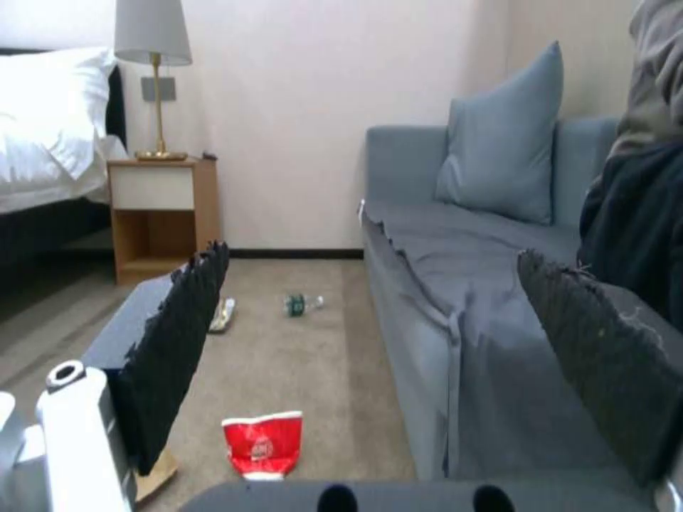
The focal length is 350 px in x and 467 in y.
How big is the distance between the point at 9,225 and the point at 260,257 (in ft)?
3.596

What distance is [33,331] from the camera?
123.9 centimetres

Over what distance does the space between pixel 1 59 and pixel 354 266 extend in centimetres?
188.2

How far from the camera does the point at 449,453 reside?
1.636 ft

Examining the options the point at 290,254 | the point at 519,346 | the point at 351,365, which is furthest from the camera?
the point at 290,254

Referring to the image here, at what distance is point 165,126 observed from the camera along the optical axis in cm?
191.5

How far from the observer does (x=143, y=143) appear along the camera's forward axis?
1912 millimetres

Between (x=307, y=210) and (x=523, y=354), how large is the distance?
160.7cm

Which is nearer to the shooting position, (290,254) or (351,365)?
(351,365)

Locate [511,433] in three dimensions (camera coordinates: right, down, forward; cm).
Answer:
(25.8, 20.1, 52.3)

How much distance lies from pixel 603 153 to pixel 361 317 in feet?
3.004

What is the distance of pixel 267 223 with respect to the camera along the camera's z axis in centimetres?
201.9

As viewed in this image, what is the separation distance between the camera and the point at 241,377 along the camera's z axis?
1.029m

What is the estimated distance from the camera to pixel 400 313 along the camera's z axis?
0.727 meters

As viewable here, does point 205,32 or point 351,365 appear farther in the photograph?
point 205,32

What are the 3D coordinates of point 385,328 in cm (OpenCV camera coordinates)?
(13.2, 16.1, 104.6)

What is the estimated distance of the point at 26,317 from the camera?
1324 millimetres

